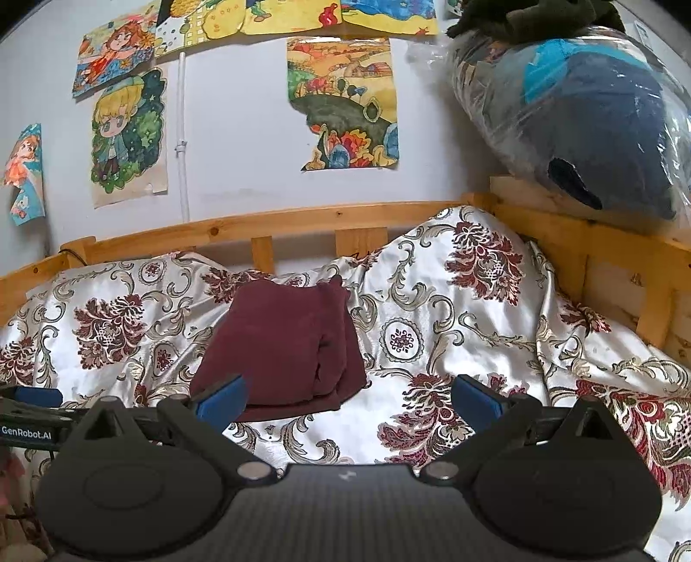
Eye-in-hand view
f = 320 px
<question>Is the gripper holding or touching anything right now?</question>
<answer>No, there's nothing between the gripper's fingers.</answer>
<question>I need to know: is the spot seen at (471, 260) nearer the camera than pixel (220, 277) is?</question>
<answer>Yes.</answer>
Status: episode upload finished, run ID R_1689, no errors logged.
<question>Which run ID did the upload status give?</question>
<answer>The run ID is R_1689.</answer>
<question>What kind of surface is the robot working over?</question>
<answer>It's a bed-like surface covered with a white patterned fabric.</answer>
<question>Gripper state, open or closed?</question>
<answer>Open, fingers wide apart</answer>
<question>Identify whichever of pixel (550, 388) and pixel (572, 164) lies farther from the camera.</question>
<answer>pixel (572, 164)</answer>
